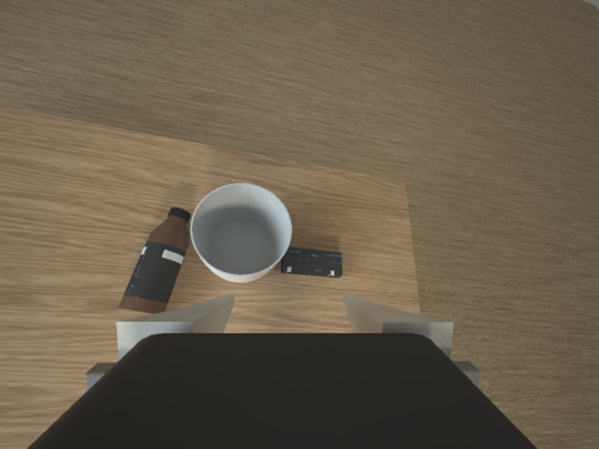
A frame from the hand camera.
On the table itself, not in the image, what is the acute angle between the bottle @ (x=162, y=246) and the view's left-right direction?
80°.

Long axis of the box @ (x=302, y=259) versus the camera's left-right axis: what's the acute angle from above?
2°.

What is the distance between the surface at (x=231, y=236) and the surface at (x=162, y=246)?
10.5 centimetres.

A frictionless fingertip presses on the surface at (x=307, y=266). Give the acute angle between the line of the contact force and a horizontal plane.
90°.

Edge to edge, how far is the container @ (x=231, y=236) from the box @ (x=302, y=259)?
1.1 centimetres.

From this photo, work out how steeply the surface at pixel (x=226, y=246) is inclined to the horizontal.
0°.

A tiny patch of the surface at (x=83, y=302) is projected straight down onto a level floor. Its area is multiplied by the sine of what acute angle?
90°.

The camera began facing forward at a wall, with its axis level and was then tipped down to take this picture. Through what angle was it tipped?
65°.

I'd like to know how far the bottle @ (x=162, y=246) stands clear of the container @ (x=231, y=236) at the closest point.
2.1 centimetres.

